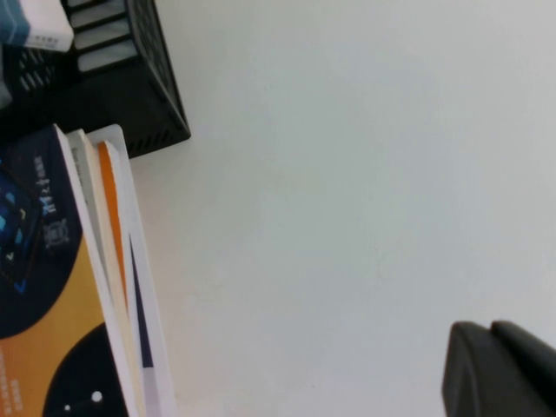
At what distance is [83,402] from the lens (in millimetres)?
252

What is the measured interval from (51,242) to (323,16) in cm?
27.7

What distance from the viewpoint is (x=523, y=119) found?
1.238 ft

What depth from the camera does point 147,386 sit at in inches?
11.75

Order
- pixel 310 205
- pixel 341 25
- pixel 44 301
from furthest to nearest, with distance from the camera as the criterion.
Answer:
pixel 341 25 > pixel 310 205 > pixel 44 301

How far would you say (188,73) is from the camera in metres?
0.43

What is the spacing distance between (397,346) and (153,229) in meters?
0.19

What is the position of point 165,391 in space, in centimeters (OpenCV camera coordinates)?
(-6.3, 9.7, 30.0)

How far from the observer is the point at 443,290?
1.128 feet

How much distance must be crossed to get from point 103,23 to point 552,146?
310 mm

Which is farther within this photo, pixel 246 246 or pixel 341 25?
pixel 341 25

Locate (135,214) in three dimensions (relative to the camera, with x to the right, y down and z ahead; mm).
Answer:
(-91, -4, 341)

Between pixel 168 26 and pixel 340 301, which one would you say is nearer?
pixel 340 301

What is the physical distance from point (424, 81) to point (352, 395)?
0.761 feet

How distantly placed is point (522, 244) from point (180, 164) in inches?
9.69

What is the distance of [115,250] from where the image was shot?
316mm

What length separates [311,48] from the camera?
1.371 feet

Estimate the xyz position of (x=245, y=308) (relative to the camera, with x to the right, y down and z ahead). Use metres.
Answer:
(-0.021, 0.060, 0.355)

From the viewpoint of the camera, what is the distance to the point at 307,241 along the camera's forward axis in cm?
36.5

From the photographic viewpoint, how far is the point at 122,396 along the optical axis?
25.1cm

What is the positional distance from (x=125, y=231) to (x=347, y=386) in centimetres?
16.9

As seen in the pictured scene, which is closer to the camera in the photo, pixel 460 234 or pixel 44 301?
pixel 44 301

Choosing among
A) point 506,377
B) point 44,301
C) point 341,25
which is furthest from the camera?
point 341,25
